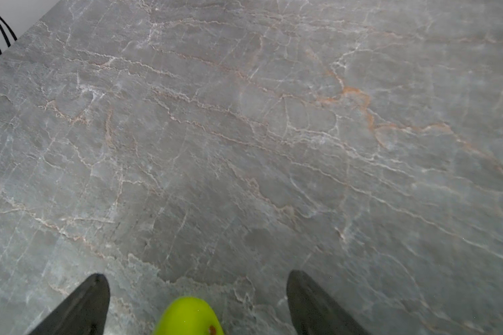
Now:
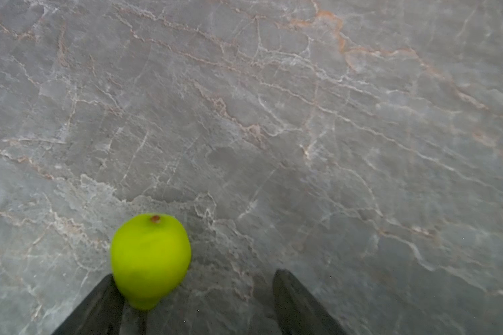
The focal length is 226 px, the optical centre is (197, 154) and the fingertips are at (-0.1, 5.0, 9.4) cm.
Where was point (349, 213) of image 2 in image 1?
[392, 303]
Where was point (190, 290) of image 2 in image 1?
out of view
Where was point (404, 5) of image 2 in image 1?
[433, 78]
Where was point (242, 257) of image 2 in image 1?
out of view
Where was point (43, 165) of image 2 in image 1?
[95, 244]
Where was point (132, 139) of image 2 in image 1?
[173, 219]
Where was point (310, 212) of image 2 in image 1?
[351, 300]
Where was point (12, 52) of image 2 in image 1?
[67, 135]
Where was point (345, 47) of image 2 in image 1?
[374, 124]
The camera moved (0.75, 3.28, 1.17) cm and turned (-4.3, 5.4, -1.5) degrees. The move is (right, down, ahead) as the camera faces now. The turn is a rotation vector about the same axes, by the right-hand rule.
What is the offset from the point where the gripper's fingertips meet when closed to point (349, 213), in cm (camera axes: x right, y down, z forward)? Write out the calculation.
Match in image 1: (392, 303)
Lens distortion: small, but non-square pixels can throw off triangulation
Estimated depth ≈ 10.4 cm
Right of the camera ≈ 7.0 cm
Down from the camera ≈ 2.5 cm
Offset = (right, down, depth) - fingertips = (7.0, 2.5, 10.4) - (-0.1, 5.0, 9.4) = (7.1, -2.5, 1.0) cm
Between the fingers? no
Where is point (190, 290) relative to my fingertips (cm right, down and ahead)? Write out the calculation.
Match in image 1: out of view, so can't triangulate
Estimated depth ≈ 9.9 cm
Right of the camera ≈ -0.3 cm
Down from the camera ≈ 5.6 cm
Offset = (right, down, depth) - fingertips = (-0.3, 5.6, 9.9) - (-0.1, 5.0, 9.4) = (-0.2, 0.6, 0.5) cm
Between the fingers? yes
